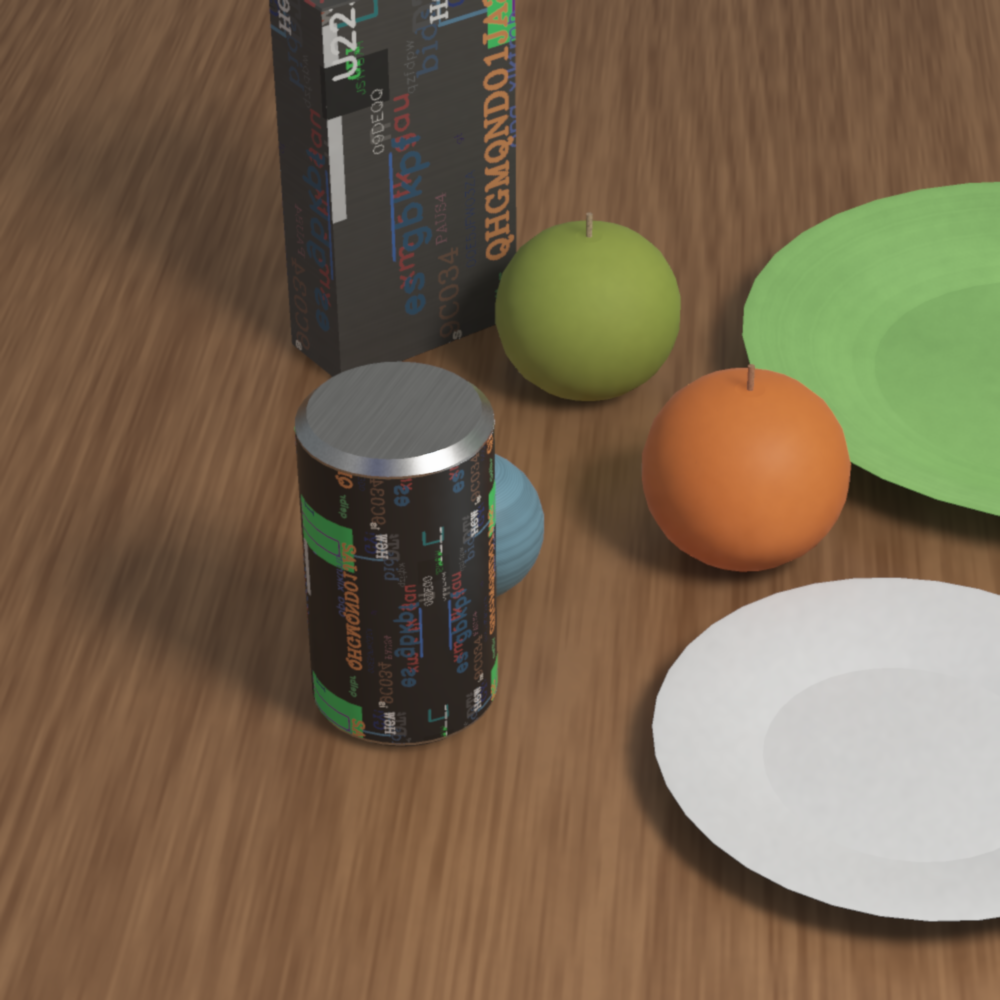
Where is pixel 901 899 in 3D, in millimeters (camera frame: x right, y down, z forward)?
(127, 126, 799)

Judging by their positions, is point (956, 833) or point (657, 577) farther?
point (657, 577)

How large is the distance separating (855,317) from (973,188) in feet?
0.357

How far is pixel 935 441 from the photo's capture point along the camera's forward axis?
40.29 inches

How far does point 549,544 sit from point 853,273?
8.92 inches

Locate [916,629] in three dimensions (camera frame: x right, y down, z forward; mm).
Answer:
(151, 47, 915)

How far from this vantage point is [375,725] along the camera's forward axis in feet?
2.861

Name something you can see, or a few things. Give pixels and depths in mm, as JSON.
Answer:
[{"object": "can", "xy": [399, 551], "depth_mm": 827}]

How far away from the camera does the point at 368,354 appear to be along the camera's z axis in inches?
42.06

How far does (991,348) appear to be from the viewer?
1.080 m

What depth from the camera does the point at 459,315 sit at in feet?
3.574

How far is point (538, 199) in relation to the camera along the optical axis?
119.7 cm

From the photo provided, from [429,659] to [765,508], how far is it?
14.4 cm

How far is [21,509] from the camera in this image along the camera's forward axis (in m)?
0.998

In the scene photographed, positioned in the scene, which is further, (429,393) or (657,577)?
(657,577)

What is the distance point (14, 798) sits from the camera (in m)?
0.861

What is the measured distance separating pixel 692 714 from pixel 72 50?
2.054ft

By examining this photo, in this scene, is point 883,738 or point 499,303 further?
point 499,303
